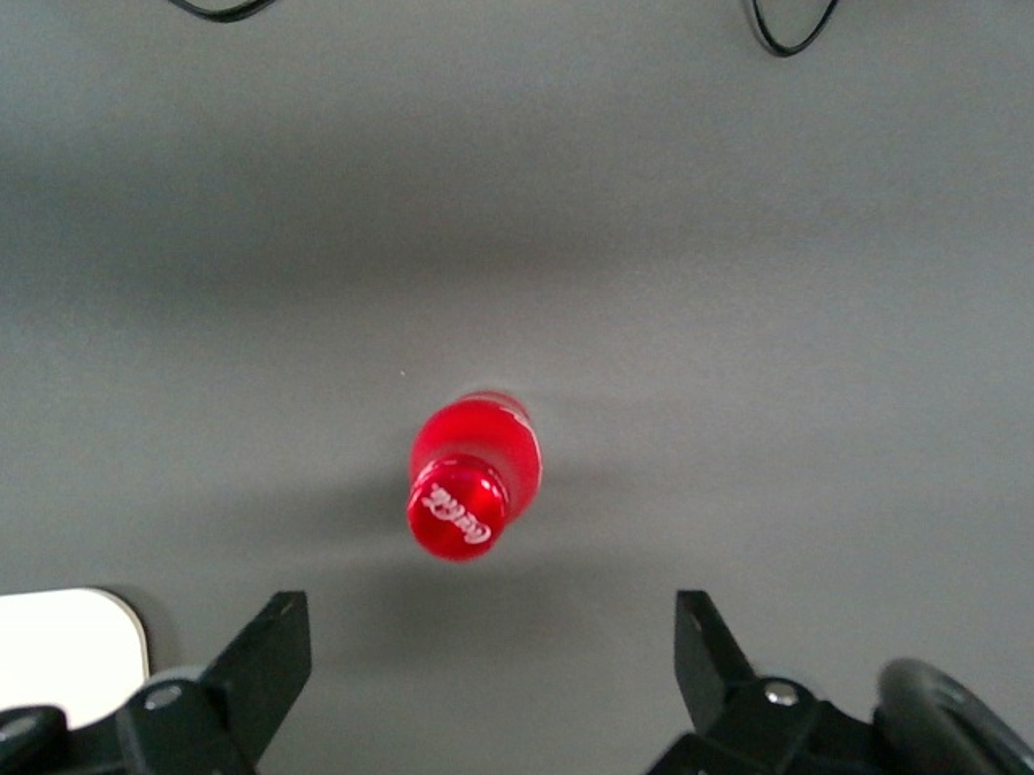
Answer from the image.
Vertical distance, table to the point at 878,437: 0.0cm
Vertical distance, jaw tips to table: 19.5cm
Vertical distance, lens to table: 34.9cm
